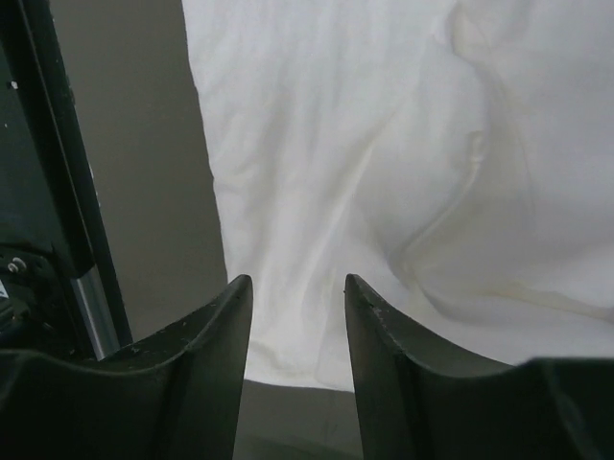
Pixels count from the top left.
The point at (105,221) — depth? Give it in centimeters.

It's 26.4 centimeters away.

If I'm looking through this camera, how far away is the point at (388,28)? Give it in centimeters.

14.0 centimeters, roughly.

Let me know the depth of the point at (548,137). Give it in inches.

It's roughly 5.0 inches from the lens.

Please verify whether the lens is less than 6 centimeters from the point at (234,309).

no

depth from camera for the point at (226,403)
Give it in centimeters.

Approximately 9.9 centimeters.

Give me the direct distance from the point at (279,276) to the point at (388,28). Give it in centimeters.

Estimated: 13.8 centimeters.

